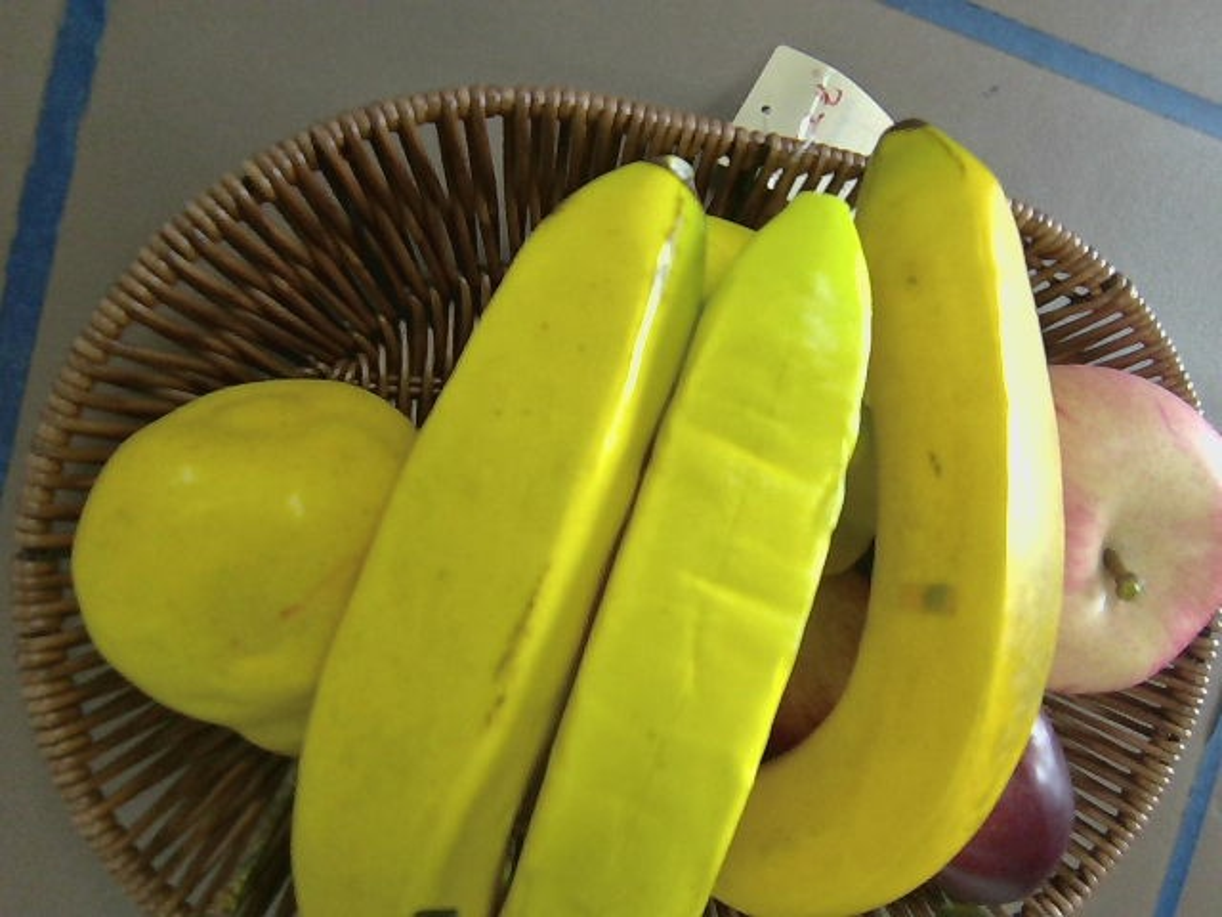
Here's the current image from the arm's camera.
> Suppose the camera were aimed squarely at the pink apple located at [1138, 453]. Which way, left or right, should it pan to center the round yellow lemon-like fruit located at [226, 530]?
left
> Which side of the pink apple do I nudge, left or right, so it ends up closer to the middle of the image?
right
